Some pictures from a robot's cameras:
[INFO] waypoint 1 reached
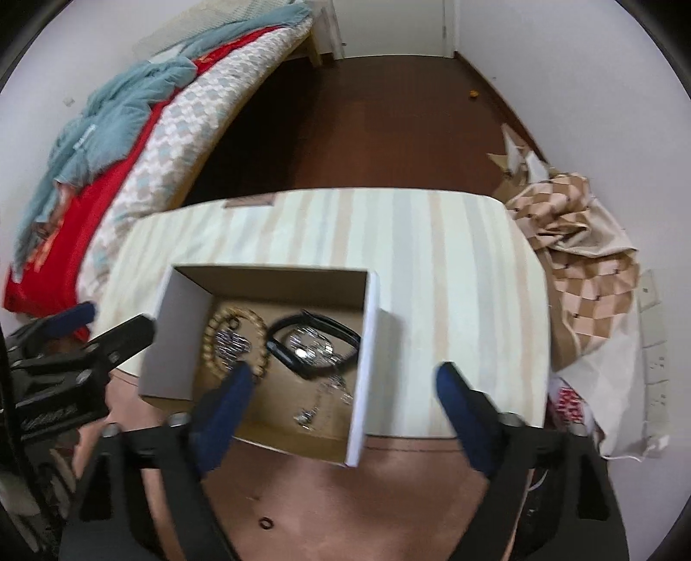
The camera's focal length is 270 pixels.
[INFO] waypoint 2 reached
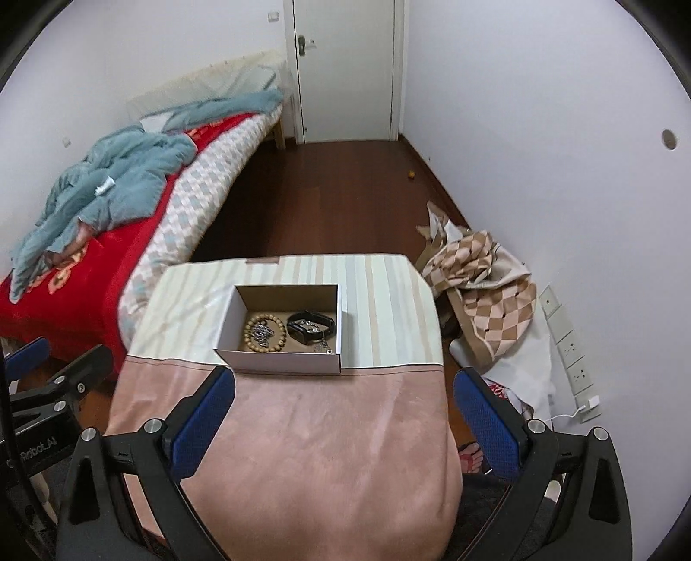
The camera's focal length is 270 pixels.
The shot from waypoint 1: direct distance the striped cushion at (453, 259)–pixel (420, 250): 3.4 cm
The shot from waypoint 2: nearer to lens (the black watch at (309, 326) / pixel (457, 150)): the black watch at (309, 326)
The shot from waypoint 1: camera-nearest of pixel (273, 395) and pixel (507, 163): pixel (273, 395)
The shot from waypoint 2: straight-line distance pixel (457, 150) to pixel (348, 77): 126.6 cm
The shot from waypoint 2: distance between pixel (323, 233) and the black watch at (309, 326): 93.8 cm
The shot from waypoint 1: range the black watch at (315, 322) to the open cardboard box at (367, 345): 7.8 cm
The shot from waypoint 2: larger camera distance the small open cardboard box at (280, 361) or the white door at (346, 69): the white door
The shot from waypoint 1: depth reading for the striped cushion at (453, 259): 23.5 cm
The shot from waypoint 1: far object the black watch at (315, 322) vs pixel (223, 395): the black watch at (315, 322)
